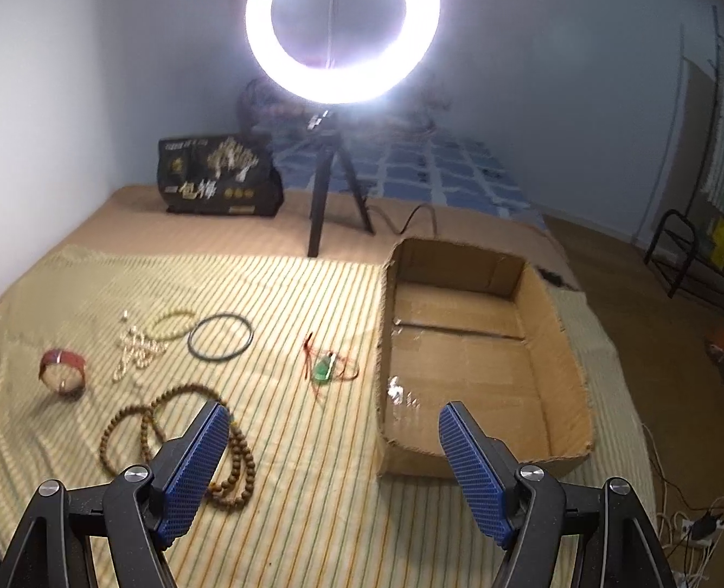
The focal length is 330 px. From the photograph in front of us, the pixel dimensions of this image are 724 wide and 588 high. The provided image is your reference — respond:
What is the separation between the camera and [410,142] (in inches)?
44.42

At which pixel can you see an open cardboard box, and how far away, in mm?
(471, 357), 320 mm

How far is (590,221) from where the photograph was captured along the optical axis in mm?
1591

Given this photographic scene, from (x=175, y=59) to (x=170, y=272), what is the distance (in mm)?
758

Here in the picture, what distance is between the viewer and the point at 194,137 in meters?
0.48

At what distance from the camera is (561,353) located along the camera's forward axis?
271 mm

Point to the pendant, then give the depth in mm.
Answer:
(324, 372), 298 mm

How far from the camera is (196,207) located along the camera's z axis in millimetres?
544

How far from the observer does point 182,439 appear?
0.264ft

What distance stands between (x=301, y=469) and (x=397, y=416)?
3.58 inches

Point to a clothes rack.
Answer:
(681, 275)

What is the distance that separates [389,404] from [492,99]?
1627 millimetres

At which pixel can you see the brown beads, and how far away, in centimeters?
(147,421), 23.2 centimeters

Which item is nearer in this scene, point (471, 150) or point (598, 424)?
point (598, 424)

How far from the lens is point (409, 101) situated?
3.333ft

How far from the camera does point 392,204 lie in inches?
24.70

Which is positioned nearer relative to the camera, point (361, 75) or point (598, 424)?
point (598, 424)

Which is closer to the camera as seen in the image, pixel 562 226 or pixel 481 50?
pixel 481 50

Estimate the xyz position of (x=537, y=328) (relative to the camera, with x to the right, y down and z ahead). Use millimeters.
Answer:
(190, 34, 324)

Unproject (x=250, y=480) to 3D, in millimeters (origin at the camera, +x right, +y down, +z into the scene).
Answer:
(-80, 137, 208)

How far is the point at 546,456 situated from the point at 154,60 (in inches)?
43.52
